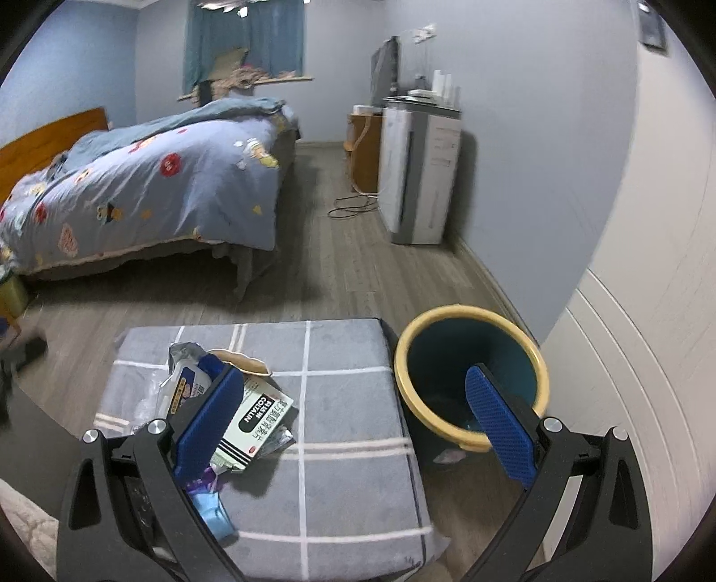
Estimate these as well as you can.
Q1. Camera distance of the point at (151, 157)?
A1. 61.7 cm

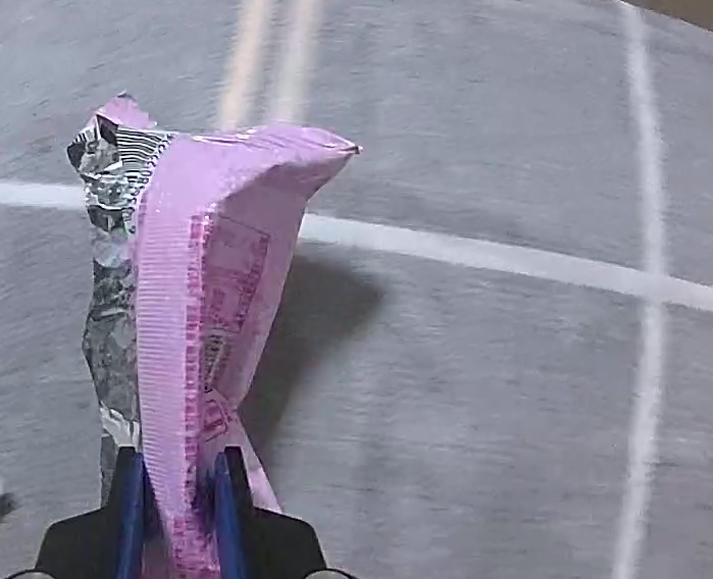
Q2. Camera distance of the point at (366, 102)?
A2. 18.1 cm

